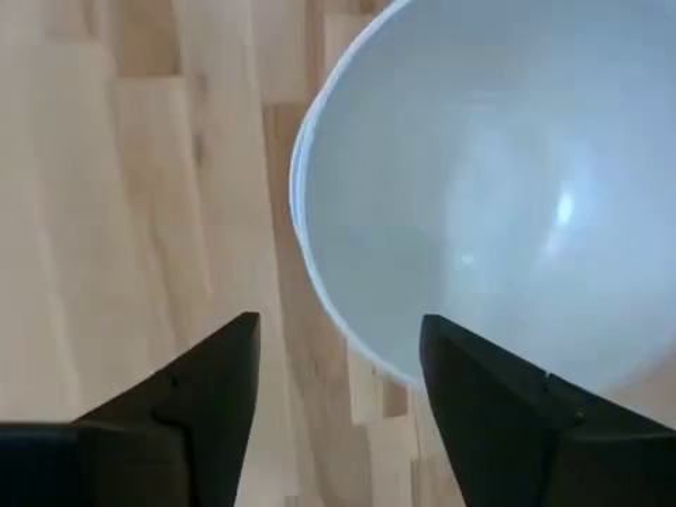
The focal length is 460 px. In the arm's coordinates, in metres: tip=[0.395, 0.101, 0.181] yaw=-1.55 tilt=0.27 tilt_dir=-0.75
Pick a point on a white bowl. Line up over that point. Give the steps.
White bowl: pixel (516, 185)
Spot straight below the gripper: (268, 240)
Error right in the picture ~ 0.122 m
Error up in the picture ~ 0.034 m
Picture right, in the arm's axes = (cos(yaw), sin(yaw)) = (cos(-1.55), sin(-1.55)) = (0.021, -1.000)
Picture up, in the arm's axes = (-sin(yaw), cos(yaw)) = (1.000, 0.021)
Move = error right * picture right + error up * picture up = 0.122 * (0.021, -1.000) + 0.034 * (1.000, 0.021) = (0.037, -0.121) m
Goal = tip + move = (0.395, 0.101) + (0.037, -0.121) = (0.432, -0.020) m
Distance to move = sqrt(0.037**2 + (-0.121)**2) = 0.127 m
Lined up before moving (within 0.02 m)? 0.127 >= 0.02, so no
